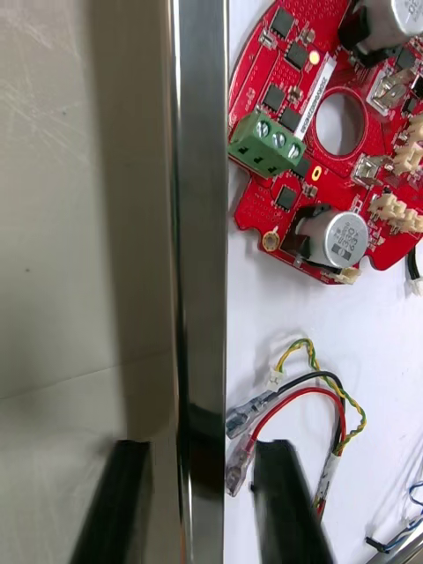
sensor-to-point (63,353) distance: 9.2 centimeters
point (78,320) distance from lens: 9.2 centimeters
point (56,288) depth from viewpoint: 8.7 centimeters
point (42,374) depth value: 9.1 centimeters
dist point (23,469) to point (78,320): 4.5 centimeters
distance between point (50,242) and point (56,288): 1.2 centimeters
